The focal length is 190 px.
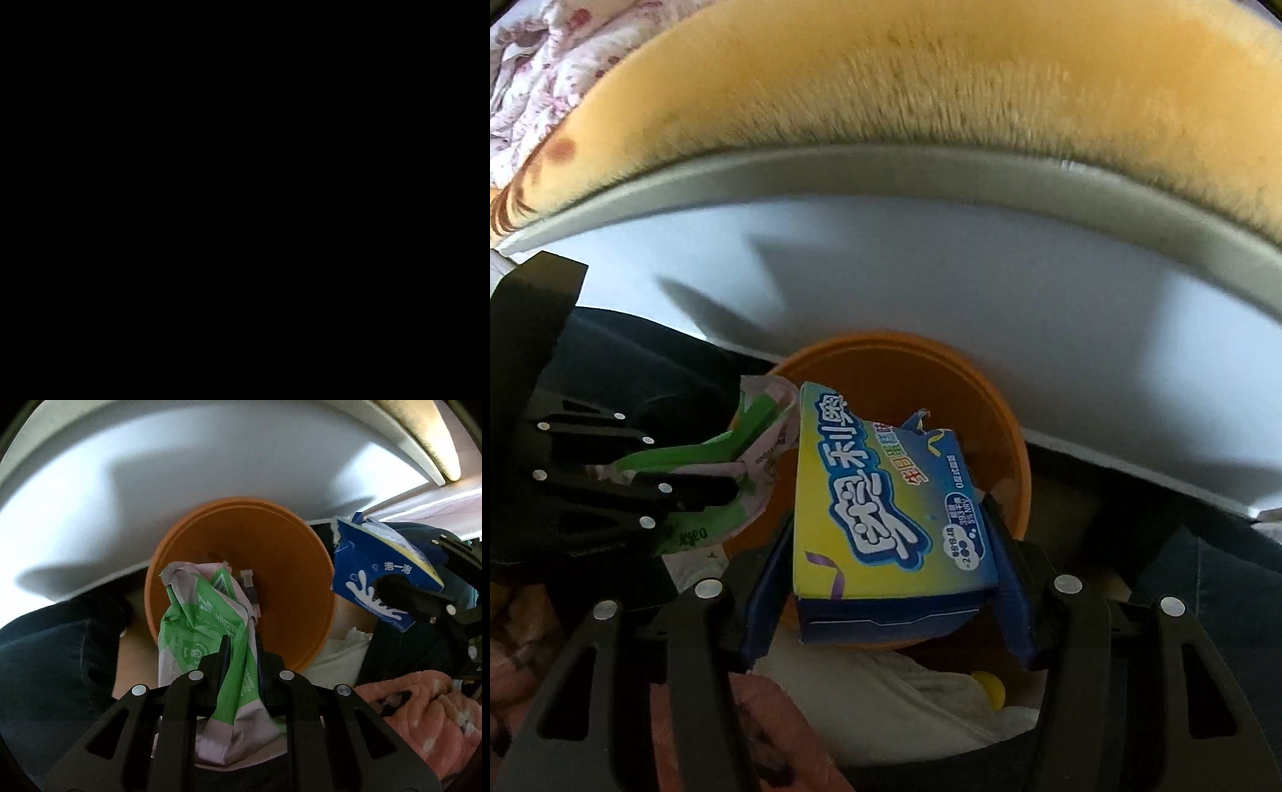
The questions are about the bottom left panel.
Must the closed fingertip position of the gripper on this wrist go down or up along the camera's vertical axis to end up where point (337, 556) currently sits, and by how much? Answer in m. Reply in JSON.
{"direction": "up", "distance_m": 0.059}

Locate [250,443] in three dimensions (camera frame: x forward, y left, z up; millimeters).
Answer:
(116, -7, 127)

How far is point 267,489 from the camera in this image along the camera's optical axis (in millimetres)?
213

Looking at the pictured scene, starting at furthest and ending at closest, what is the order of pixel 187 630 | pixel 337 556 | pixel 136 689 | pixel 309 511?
pixel 309 511 → pixel 187 630 → pixel 337 556 → pixel 136 689

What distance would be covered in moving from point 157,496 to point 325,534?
39.5 centimetres

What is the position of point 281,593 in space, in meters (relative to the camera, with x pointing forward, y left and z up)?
(0.369, -0.079, 0.006)

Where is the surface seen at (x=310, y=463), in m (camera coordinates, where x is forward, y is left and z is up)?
(0.162, -0.079, 0.153)

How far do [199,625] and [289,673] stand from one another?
0.082 meters

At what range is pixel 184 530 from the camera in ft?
0.639

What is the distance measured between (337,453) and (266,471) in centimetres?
8.9

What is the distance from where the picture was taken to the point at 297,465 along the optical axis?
0.165 meters

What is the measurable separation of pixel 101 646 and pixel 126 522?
17.7 cm

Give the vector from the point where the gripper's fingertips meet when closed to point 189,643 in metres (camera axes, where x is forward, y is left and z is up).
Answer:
(0.005, 0.040, -0.001)

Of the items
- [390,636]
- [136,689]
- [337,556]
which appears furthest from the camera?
[390,636]

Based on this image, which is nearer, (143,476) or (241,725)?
(241,725)

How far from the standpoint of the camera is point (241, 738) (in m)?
0.062

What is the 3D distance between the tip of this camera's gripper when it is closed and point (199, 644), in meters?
0.033

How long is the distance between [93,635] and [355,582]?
30.2 cm

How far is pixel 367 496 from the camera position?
294 millimetres

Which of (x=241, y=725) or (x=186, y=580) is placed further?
(x=186, y=580)

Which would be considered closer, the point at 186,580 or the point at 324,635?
the point at 186,580

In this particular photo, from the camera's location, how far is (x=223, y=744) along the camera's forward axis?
0.192ft

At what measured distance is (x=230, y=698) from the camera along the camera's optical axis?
7.0cm

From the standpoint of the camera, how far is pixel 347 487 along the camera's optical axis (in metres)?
0.247

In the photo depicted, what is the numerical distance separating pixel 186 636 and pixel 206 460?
0.485 feet

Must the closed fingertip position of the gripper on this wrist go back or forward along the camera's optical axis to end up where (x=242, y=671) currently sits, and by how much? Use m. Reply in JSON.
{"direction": "back", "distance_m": 0.048}

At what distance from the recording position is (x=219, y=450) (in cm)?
11.7
